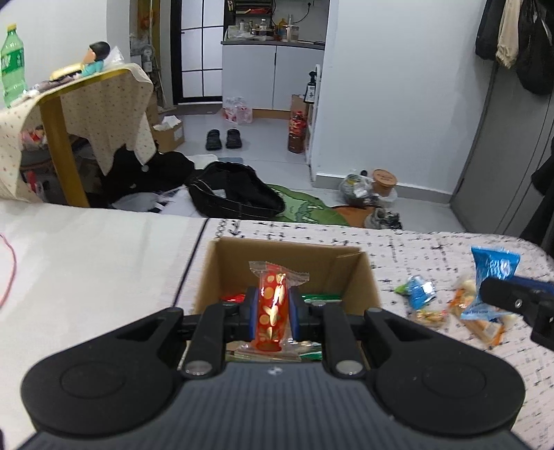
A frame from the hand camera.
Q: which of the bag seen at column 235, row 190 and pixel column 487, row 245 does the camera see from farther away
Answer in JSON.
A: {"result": "bag seen at column 235, row 190"}
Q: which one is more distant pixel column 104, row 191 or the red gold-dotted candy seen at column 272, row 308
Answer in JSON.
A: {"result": "pixel column 104, row 191"}
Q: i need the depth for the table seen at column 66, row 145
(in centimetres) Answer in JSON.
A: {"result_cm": 56.3}
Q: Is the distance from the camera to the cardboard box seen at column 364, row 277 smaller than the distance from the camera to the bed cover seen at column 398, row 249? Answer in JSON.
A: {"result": true}
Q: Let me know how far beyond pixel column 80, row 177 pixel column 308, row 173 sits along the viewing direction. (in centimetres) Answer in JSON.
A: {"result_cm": 44.0}
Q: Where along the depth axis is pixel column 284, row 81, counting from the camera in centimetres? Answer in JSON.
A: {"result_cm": 206.7}
